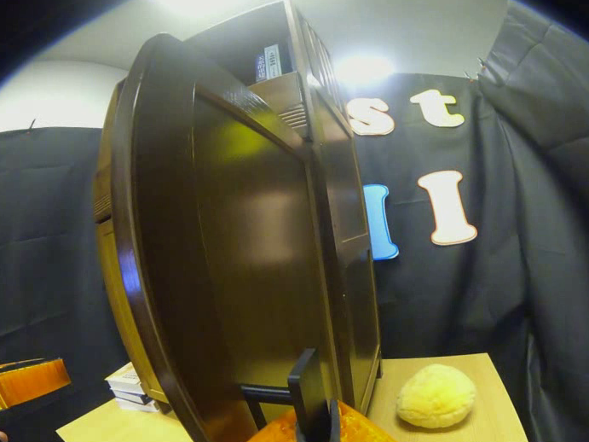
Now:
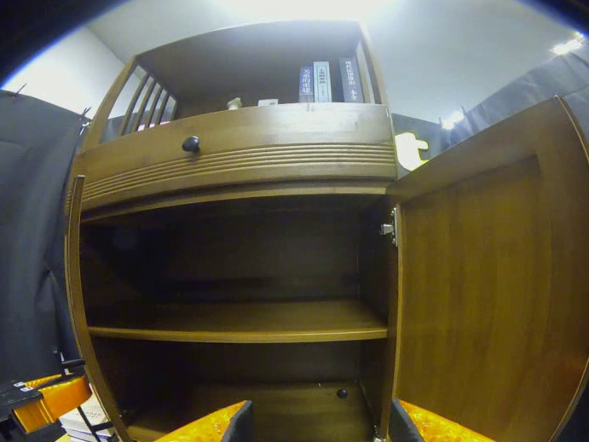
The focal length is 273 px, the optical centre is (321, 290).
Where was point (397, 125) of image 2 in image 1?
[419, 83]
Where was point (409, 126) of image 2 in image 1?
[433, 83]
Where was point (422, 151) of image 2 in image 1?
[450, 106]
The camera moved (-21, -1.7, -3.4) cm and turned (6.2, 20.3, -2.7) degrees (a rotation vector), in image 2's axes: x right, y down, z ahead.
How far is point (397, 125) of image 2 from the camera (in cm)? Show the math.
Same point in image 1: (419, 83)
Lens distortion: too large to triangulate
Estimated depth ≈ 102.8 cm
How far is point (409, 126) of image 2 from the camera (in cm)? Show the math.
Same point in image 1: (433, 83)
Lens distortion: too large to triangulate
Estimated depth ≈ 103.8 cm
